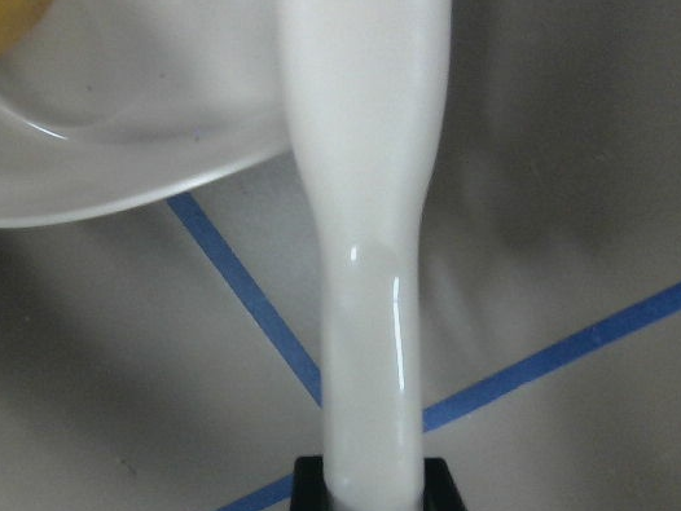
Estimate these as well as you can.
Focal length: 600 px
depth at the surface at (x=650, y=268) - 208 mm
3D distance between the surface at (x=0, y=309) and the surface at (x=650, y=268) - 254 mm
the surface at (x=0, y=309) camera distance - 249 mm
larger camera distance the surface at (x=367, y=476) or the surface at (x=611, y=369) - the surface at (x=611, y=369)
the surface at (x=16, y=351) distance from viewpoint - 255 mm
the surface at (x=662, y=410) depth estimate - 225 mm
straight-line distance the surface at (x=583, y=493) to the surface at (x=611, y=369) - 58 mm
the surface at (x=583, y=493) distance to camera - 241 mm
